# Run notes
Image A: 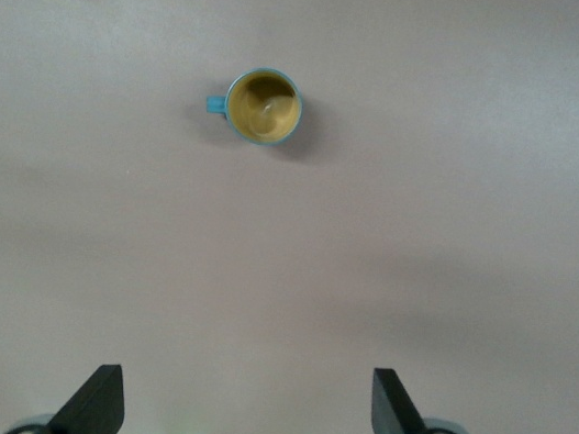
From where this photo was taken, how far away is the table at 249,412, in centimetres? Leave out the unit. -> 64.4
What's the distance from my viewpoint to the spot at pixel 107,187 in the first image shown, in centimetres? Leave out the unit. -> 57.0
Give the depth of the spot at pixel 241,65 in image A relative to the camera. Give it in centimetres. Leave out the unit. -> 53.4
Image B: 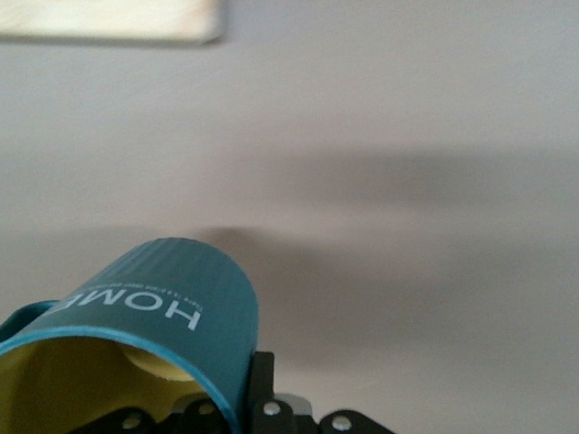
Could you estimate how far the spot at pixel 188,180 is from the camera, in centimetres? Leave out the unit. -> 22.5
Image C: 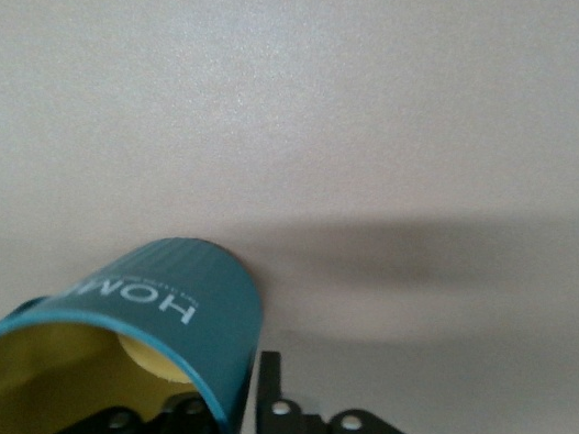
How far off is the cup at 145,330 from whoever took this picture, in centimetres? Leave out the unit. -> 10.9
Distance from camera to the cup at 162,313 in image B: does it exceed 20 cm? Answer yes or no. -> no
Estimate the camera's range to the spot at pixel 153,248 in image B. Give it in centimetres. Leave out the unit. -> 16.4
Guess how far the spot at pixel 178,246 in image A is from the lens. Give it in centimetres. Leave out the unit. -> 58.7
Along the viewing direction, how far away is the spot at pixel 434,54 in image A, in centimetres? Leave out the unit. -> 52.9
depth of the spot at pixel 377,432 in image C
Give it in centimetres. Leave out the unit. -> 10.5
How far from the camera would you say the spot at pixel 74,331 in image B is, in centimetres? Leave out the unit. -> 10.4
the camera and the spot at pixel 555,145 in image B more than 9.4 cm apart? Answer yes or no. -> yes
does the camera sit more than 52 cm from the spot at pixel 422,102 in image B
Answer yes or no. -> no
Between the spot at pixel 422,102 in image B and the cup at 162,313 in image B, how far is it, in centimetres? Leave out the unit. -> 16.6
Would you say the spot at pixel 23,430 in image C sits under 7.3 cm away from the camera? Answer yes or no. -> no
